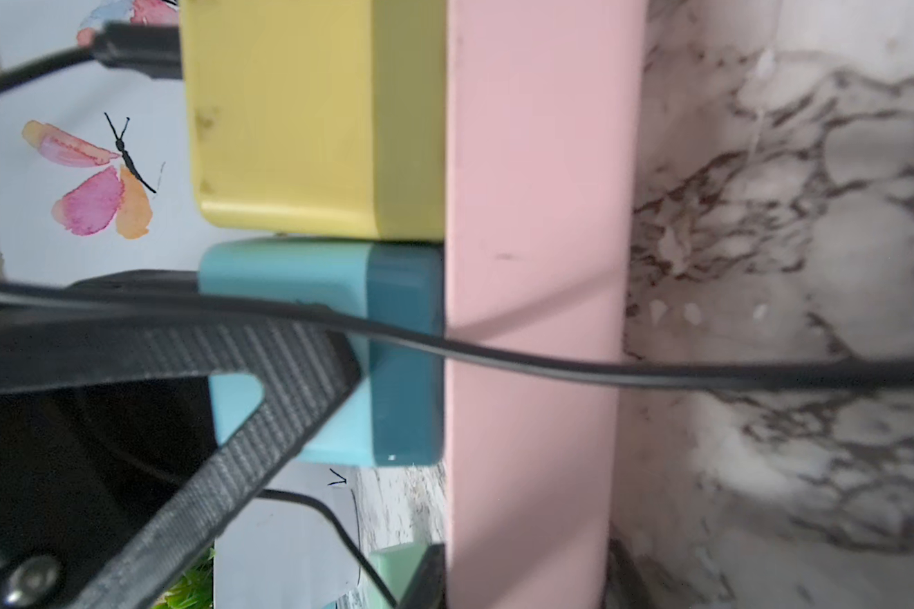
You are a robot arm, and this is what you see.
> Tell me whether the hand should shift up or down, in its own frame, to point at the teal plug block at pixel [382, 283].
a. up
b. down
a.
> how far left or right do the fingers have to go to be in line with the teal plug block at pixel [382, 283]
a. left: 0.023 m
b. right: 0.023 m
a.
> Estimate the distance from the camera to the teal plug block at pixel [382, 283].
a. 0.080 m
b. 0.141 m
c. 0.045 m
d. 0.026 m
a.
